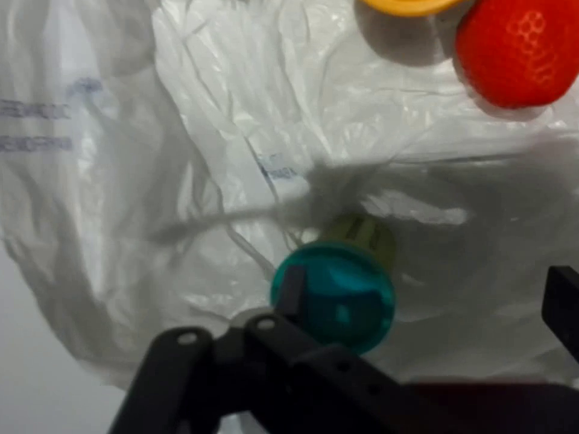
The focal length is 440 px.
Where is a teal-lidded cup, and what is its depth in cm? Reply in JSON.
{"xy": [348, 303], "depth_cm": 17.6}
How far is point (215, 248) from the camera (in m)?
0.215
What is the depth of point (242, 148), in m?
0.211
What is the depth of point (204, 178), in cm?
21.0
